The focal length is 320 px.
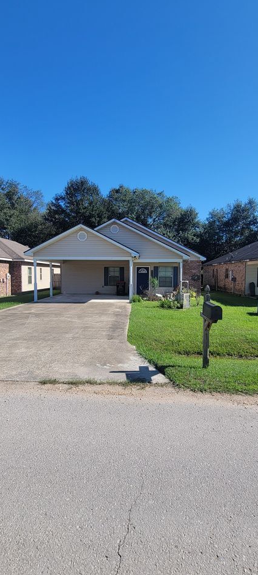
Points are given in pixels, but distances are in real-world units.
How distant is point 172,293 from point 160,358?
11.6 meters

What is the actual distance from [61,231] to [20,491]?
3694cm

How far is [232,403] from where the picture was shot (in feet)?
14.1

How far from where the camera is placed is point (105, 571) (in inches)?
72.5

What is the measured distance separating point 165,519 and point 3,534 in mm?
1092

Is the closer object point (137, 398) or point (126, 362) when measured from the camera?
point (137, 398)

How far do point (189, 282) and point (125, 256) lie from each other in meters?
7.22

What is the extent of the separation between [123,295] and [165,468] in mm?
18902

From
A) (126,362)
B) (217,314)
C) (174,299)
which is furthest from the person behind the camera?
(174,299)

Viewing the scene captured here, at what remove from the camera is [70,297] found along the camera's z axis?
66.8 ft

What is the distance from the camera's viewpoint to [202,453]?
10.1ft

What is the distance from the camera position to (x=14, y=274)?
80.2ft

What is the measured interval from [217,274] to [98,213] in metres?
15.3

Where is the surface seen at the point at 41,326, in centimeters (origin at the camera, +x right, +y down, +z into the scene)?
(-276, 122, 1013)

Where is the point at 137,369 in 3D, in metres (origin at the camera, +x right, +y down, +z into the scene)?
(0.15, 1.47, 5.80)

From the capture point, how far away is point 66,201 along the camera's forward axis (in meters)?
37.8

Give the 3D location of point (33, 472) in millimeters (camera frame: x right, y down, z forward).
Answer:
(-814, 1583, 2743)

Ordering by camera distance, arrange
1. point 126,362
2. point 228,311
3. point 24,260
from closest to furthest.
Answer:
point 126,362, point 228,311, point 24,260

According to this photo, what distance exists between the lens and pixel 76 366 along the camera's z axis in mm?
5974

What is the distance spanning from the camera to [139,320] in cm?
1080

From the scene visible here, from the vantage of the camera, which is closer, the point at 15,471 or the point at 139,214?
the point at 15,471

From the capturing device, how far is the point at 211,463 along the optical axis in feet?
9.52

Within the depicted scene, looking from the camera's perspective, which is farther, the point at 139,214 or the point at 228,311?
the point at 139,214
